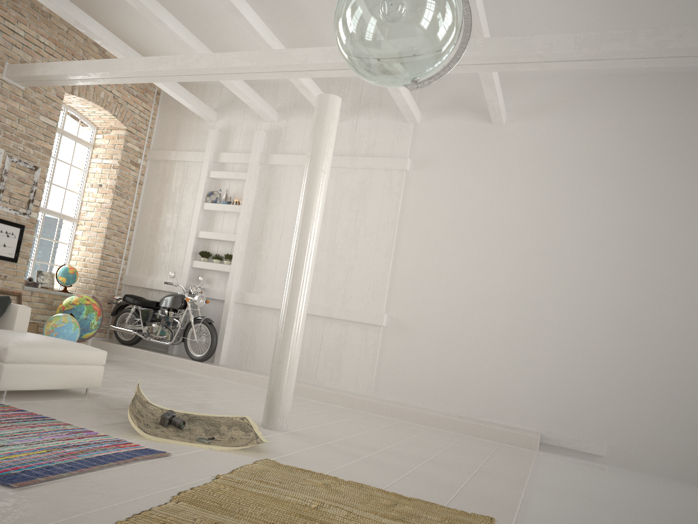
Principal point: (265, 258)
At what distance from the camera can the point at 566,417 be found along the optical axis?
7.32 metres

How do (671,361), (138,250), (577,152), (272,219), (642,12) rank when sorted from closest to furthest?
(642,12), (671,361), (577,152), (272,219), (138,250)

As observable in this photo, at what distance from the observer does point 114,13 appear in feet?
27.7

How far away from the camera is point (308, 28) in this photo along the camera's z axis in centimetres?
795

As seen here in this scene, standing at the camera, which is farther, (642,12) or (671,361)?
(671,361)

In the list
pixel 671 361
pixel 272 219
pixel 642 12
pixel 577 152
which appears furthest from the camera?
pixel 272 219

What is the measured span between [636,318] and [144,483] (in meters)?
6.46

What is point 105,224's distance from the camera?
32.9 feet

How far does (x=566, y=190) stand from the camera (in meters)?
7.75

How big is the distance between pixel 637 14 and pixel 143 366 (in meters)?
7.47

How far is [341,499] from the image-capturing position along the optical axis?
3.45m

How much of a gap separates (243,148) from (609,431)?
21.2 feet

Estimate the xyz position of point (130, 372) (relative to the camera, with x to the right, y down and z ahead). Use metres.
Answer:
(-1.73, 1.46, 7.83)

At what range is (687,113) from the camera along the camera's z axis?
7.31 m

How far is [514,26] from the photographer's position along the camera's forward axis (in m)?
7.05

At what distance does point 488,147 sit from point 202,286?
4.77 m

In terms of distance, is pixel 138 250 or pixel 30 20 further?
pixel 138 250

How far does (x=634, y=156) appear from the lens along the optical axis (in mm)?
7479

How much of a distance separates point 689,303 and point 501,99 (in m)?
3.22

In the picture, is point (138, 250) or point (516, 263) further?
point (138, 250)

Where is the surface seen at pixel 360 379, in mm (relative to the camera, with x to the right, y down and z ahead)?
(1332, 1680, 8460)

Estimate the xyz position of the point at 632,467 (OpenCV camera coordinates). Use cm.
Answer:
(420, 238, 695)

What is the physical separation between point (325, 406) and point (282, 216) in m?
3.09
